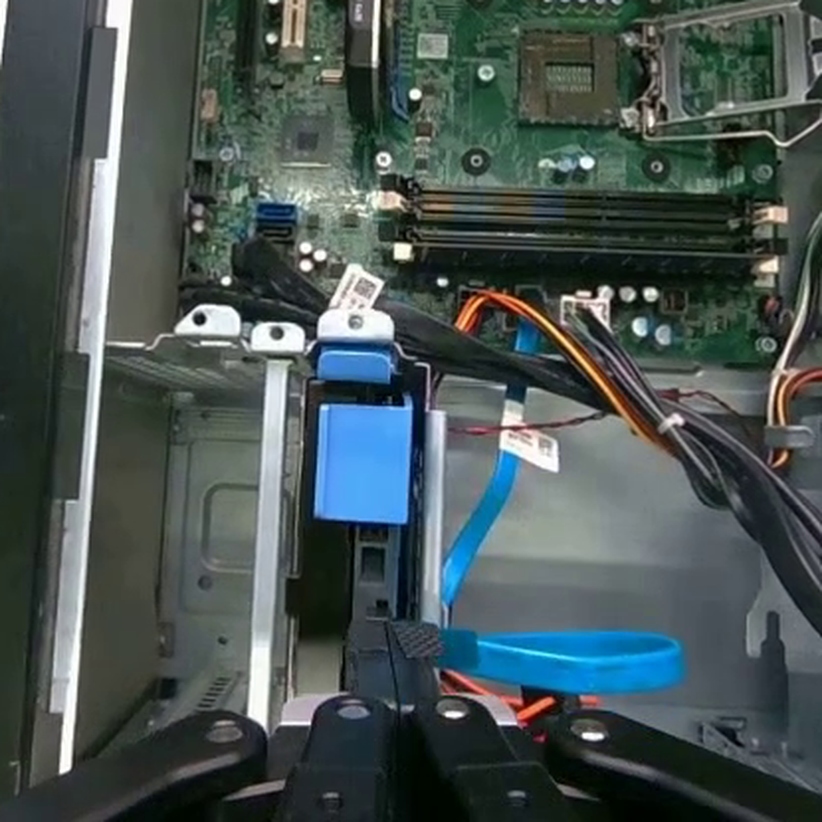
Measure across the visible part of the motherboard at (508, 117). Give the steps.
Actual span ~ 23.4 cm
Opposite edges: (197, 117), (767, 117)
Span in pixels = 767 - 197 = 570 px
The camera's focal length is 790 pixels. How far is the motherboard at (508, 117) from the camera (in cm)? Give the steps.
Distance = focal length * actual span / span in pixels = 790 * 23.4 / 570 = 32.4 cm
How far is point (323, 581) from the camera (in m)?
0.179
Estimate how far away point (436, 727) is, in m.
0.111
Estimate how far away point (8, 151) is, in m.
0.172
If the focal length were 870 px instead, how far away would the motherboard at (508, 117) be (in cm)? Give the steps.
Distance = focal length * actual span / span in pixels = 870 * 23.4 / 570 = 35.7 cm
